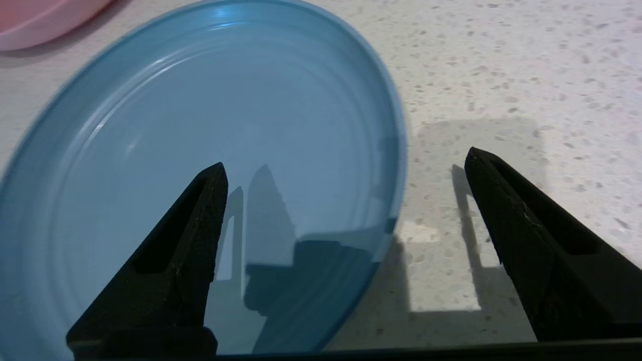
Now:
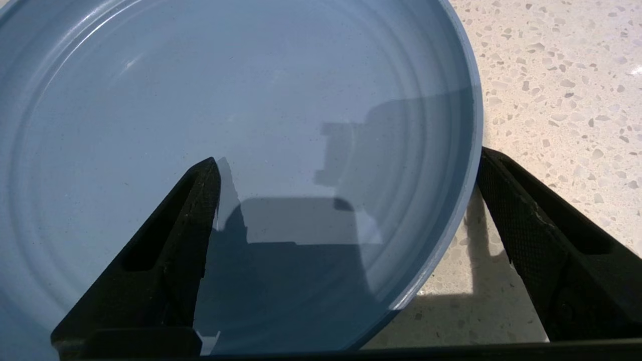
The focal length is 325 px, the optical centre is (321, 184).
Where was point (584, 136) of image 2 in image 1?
[529, 147]
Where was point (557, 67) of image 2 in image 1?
[501, 85]
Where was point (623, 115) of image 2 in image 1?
[567, 122]
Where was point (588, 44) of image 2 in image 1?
[529, 60]
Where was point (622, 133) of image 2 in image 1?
[566, 140]
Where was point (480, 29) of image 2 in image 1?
[427, 61]
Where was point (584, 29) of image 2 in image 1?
[524, 47]
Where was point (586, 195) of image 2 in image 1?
hidden
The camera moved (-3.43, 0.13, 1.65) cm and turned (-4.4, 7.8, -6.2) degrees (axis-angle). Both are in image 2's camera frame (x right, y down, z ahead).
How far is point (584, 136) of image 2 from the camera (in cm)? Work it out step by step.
Same point in image 1: (529, 147)
Lens distortion: small
Without the rotation = (529, 147) rotated by (4.4, -7.8, 6.2) degrees = (477, 144)
Shift in x = 477 - 584 = -107 px
Pixels from centre = 477 - 321 = 156 px
Depth = (focal length * move right - pixels from centre * move ahead) / shift = (325 * (-3.43) - 156 * 1.65) / (-107) = (-1114.75 - 257.4) / (-107) = -1372.15 / (-107) = 12.8 cm
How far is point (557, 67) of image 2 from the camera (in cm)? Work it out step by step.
Same point in image 1: (501, 85)
Lens distortion: small
Without the rotation = (501, 85) rotated by (4.4, -7.8, 6.2) degrees = (461, 82)
Shift in x = 461 - 557 = -96 px
Pixels from centre = 461 - 321 = 140 px
Depth = (focal length * move right - pixels from centre * move ahead) / shift = (325 * (-3.43) - 140 * 1.65) / (-96) = (-1114.75 - 231) / (-96) = -1345.75 / (-96) = 14.0 cm
